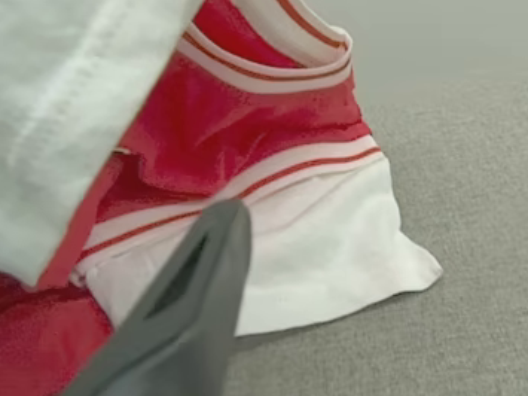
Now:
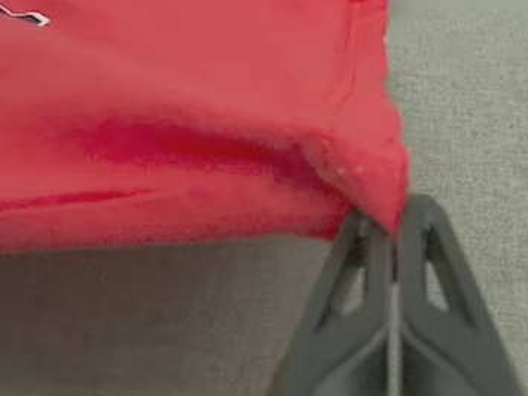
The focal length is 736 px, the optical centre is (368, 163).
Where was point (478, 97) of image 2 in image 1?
[501, 127]
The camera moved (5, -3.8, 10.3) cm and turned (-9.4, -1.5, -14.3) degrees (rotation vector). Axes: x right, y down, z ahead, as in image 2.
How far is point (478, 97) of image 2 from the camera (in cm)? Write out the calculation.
In image 1: (501, 127)
Lens distortion: small
With the camera's turn undone = (501, 127) rotated by (9.4, 1.5, 14.3) degrees = (544, 42)
Shift in x = 544 - 478 = 66 px
Pixels from centre = 544 - 368 = 176 px
Depth = (focal length * move right - pixels from centre * move ahead) / shift = (736 * 5 - 176 * 10.3) / 66 = (3680 - 1812.8) / 66 = 1867.2 / 66 = 28.3 cm
